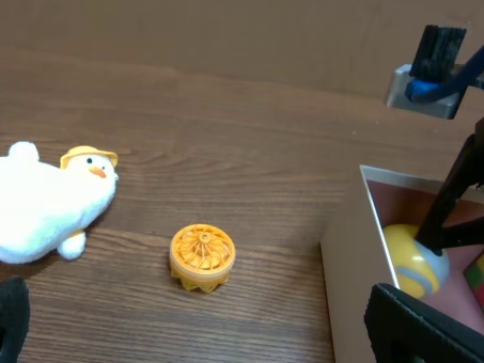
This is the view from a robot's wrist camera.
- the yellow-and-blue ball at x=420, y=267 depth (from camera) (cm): 25
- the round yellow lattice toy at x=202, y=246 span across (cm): 5
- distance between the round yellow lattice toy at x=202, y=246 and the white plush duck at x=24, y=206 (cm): 13
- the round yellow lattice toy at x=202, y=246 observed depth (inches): 11
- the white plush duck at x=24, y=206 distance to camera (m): 0.24
